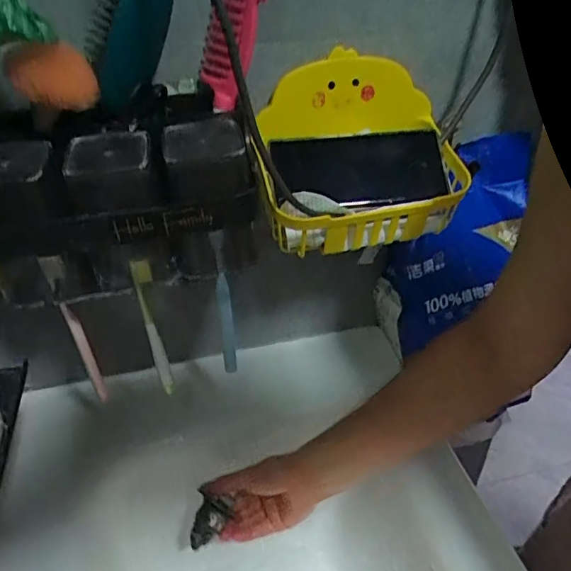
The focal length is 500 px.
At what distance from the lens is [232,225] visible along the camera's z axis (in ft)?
1.339

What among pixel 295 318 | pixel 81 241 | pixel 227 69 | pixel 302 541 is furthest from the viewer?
pixel 295 318

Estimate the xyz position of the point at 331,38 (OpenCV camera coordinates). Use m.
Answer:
(0.044, -0.235, 0.481)

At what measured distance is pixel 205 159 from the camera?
37.2 cm

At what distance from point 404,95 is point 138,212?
0.987 ft

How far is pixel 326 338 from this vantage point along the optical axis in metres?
0.678

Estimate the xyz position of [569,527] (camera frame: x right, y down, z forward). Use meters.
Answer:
(0.312, 0.265, 0.553)

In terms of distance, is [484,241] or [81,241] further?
[484,241]

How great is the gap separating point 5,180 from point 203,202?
0.448 ft

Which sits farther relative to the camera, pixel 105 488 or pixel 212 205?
pixel 105 488

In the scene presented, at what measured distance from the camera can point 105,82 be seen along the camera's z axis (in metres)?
0.450

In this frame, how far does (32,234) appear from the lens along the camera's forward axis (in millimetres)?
367

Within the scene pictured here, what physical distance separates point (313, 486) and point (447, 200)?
298 mm

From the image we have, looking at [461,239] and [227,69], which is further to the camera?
[461,239]

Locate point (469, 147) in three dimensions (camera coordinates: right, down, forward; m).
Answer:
(0.204, -0.153, 0.560)

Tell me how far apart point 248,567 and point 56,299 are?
0.367 meters

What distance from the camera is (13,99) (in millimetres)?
362

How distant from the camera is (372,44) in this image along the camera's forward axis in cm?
48.1

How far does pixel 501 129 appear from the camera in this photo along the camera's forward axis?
559 mm

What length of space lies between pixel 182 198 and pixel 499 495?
4.348ft

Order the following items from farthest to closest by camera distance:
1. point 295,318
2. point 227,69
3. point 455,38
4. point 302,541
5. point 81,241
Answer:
1. point 295,318
2. point 302,541
3. point 455,38
4. point 227,69
5. point 81,241

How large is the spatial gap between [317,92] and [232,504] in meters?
0.419

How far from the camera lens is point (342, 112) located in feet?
1.676
